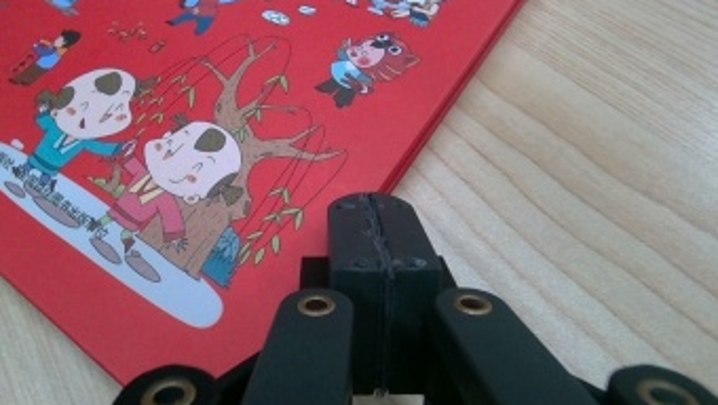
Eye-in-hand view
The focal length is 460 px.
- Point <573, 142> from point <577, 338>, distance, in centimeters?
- approx. 5.3 centimetres
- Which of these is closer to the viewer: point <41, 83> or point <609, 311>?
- point <609, 311>
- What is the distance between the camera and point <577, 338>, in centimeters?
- approx. 10.3 centimetres
